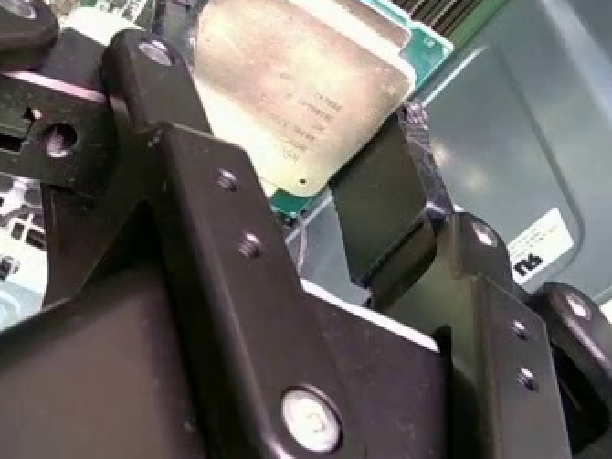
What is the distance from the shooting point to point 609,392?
115mm

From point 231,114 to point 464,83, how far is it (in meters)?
0.160

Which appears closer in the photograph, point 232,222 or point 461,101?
point 232,222

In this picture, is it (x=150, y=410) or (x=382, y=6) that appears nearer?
(x=150, y=410)

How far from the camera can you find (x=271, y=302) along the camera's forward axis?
0.077 m

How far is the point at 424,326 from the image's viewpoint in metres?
0.114

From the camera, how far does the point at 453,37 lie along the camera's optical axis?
0.291 m

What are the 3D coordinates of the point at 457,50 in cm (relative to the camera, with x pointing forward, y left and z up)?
(29.5, -6.0, 7.2)

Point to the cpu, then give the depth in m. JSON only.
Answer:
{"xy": [298, 88], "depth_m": 0.146}

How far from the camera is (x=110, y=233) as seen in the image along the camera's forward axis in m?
0.097

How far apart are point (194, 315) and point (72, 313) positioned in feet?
0.041

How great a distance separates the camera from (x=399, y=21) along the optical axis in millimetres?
144

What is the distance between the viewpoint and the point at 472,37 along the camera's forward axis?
0.291 meters

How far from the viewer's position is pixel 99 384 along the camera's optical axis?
0.066 meters

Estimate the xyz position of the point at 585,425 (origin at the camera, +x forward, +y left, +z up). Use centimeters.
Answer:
(11.9, -4.4, -3.1)

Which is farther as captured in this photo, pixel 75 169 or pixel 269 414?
pixel 75 169

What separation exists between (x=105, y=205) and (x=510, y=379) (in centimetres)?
5.8

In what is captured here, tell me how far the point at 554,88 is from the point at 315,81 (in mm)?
127
